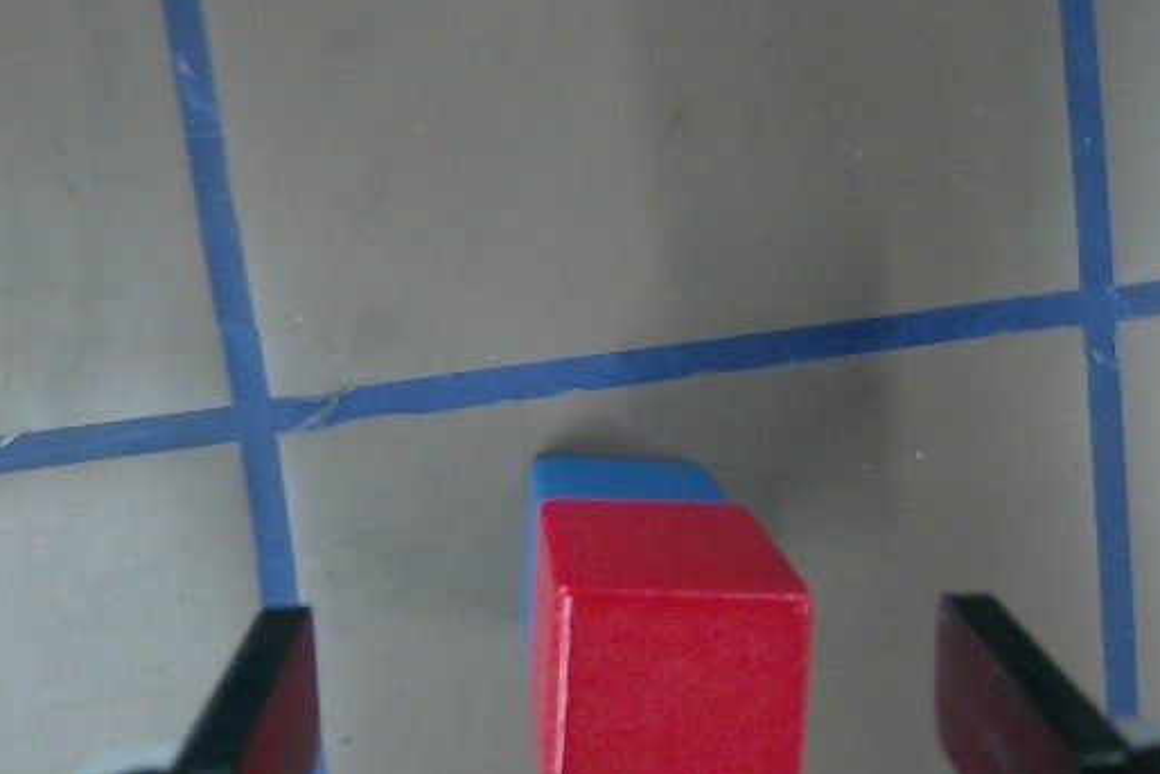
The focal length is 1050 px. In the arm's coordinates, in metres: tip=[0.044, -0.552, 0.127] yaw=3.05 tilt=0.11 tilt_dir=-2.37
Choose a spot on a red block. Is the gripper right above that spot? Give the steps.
Red block: pixel (669, 639)
Where the gripper would land: (555, 444)
Gap right in the image ≈ 0.014 m
Gap up in the image ≈ -0.017 m
Image right, in the arm's axes = (cos(yaw), sin(yaw)) = (cos(3.05), sin(3.05)) = (-0.996, 0.091)
Image up, in the arm's axes = (-sin(yaw), cos(yaw)) = (-0.091, -0.996)
Move = gap right × image right + gap up × image up = 0.014 × (-0.996, 0.091) + (-0.017) × (-0.091, -0.996) = (-0.012, 0.018) m
Goal = tip + move = (0.044, -0.552) + (-0.012, 0.018) = (0.032, -0.534) m
Length of the move = √((-0.012)² + 0.018²) = 0.022 m
Lined up (within 0.02 m)? 0.022 ≥ 0.02, so no
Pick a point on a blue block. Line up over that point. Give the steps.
Blue block: pixel (617, 481)
Where the gripper would land: (555, 444)
Gap right in the image ≈ 0.015 m
Gap up in the image ≈ -0.006 m
Image right, in the arm's axes = (cos(yaw), sin(yaw)) = (cos(3.05), sin(3.05)) = (-0.996, 0.091)
Image up, in the arm's axes = (-sin(yaw), cos(yaw)) = (-0.091, -0.996)
Move = gap right × image right + gap up × image up = 0.015 × (-0.996, 0.091) + (-0.006) × (-0.091, -0.996) = (-0.014, 0.007) m
Goal = tip + move = (0.044, -0.552) + (-0.014, 0.007) = (0.030, -0.545) m
Length of the move = √((-0.014)² + 0.007²) = 0.016 m
Lined up before the move (within 0.02 m)? 0.016 < 0.02, so yes
